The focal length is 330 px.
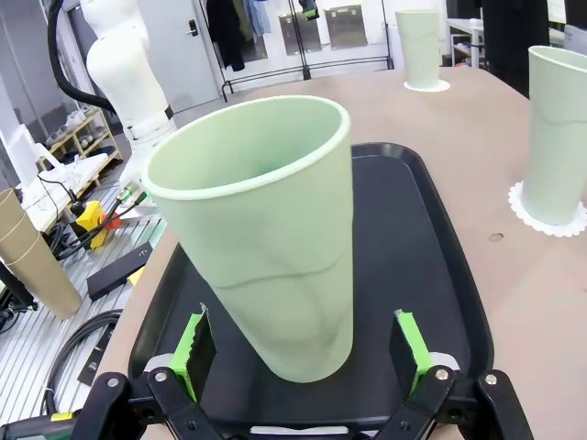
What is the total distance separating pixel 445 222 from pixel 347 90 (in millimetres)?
463

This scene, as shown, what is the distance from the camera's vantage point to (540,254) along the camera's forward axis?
0.775 feet

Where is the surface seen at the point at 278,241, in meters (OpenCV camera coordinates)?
(-0.006, 0.004, 0.116)

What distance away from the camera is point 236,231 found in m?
0.11

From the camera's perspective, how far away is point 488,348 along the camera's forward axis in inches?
6.99

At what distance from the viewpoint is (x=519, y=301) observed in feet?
0.69

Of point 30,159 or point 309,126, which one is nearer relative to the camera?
point 309,126

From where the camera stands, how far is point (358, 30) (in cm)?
327.5

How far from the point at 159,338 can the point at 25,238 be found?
34.9 centimetres

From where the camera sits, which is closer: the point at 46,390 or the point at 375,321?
the point at 375,321

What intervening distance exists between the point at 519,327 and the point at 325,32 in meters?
3.86

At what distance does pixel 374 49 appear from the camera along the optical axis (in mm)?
3399

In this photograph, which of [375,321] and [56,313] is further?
[56,313]

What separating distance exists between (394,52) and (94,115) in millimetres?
3286

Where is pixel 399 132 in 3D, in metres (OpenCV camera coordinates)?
(0.150, -0.139, 0.453)

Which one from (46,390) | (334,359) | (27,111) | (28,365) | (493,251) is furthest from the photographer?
(27,111)

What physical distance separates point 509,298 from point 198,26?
401.6 centimetres

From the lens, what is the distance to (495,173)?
0.33 metres

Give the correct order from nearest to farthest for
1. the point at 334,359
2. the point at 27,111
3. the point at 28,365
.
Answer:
the point at 334,359
the point at 28,365
the point at 27,111

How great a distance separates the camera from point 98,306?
512mm

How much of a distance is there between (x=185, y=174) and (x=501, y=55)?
2.25 m

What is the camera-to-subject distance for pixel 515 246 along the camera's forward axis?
251 millimetres

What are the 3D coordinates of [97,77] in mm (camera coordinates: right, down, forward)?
(-356, -273, 484)
